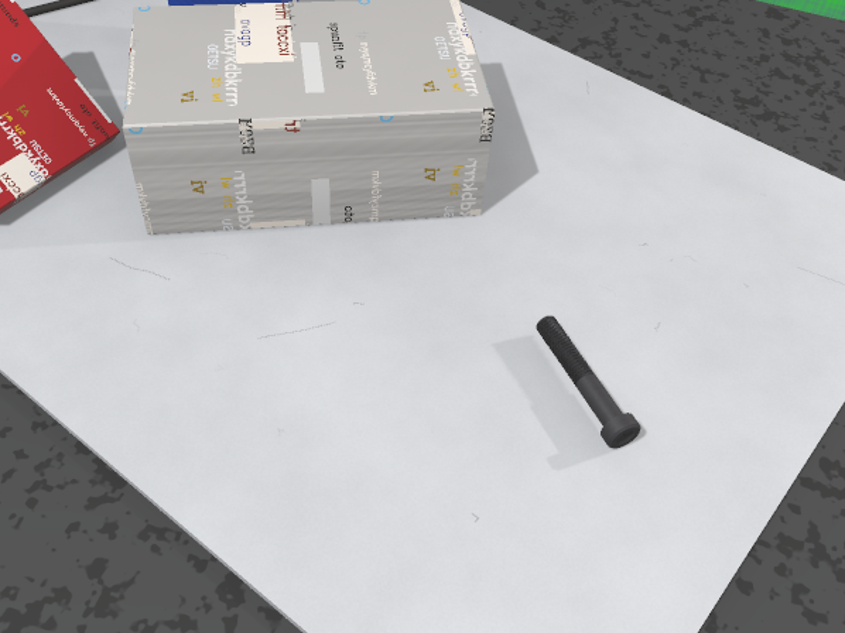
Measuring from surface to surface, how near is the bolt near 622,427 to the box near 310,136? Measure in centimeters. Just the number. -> 6.4
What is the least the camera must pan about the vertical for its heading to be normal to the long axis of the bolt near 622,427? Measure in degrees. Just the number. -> 65
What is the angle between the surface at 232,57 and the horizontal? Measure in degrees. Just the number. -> 0
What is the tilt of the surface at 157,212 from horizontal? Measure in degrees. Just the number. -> 90
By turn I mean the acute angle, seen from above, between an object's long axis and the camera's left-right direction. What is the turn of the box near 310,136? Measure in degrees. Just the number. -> 8
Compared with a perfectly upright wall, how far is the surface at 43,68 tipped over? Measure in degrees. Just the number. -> 50
